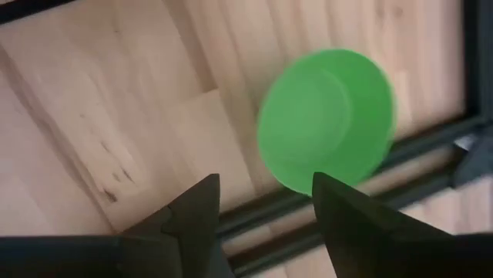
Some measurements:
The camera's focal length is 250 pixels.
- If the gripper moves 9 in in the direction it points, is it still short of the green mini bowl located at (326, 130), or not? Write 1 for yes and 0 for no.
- 0
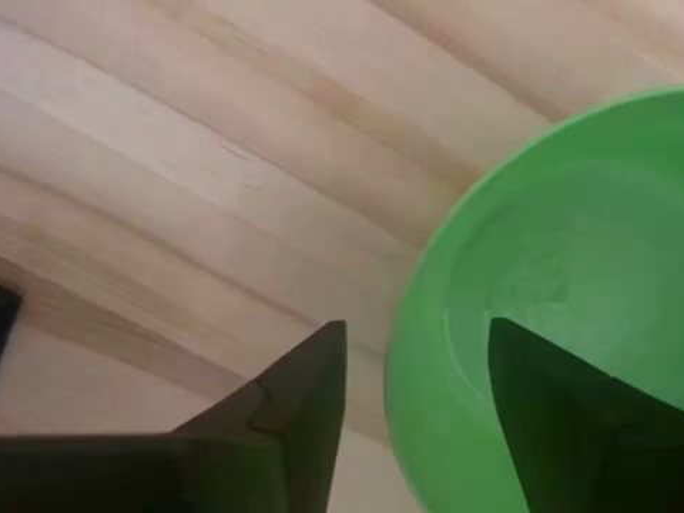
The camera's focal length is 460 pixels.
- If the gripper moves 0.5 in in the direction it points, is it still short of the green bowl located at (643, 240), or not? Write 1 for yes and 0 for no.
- 1
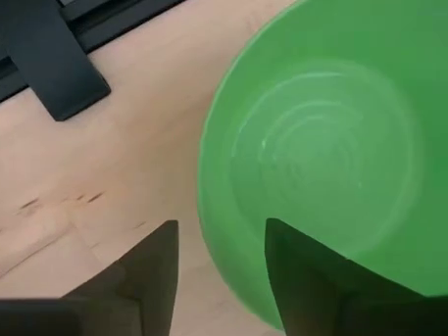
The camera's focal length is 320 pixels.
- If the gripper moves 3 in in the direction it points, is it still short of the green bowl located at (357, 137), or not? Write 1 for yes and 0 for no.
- 0
